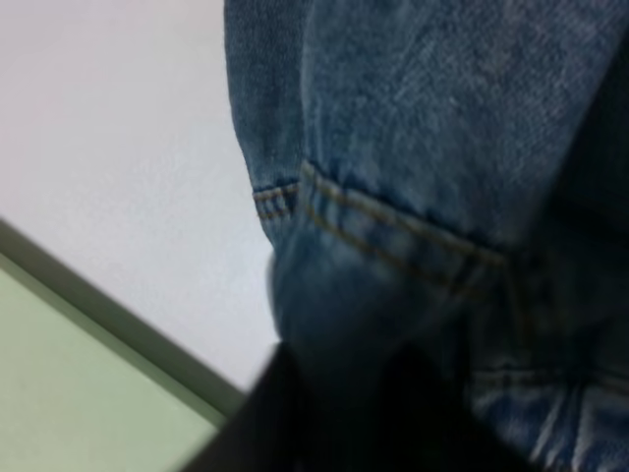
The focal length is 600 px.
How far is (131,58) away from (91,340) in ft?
0.379

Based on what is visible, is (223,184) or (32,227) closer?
(223,184)

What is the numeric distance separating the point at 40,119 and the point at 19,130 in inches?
0.48

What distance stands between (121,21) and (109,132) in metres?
0.041

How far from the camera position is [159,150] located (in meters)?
0.225

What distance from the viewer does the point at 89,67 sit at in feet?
0.746

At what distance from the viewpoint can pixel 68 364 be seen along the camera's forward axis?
257mm

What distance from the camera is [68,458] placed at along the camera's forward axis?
26.9 centimetres

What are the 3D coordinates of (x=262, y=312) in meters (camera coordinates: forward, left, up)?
(0.224, 0.019, -0.030)

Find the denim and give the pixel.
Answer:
[424, 148]

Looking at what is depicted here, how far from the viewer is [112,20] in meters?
0.220

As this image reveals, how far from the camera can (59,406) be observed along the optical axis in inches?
10.40

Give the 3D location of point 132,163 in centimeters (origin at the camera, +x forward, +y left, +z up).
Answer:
(23.0, 6.9, 2.6)

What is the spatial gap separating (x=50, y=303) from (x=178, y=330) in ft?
0.194

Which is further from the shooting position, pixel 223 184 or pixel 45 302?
pixel 45 302

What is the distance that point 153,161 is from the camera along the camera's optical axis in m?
0.226

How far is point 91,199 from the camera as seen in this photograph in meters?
0.239

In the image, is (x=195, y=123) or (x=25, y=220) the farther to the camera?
(x=25, y=220)
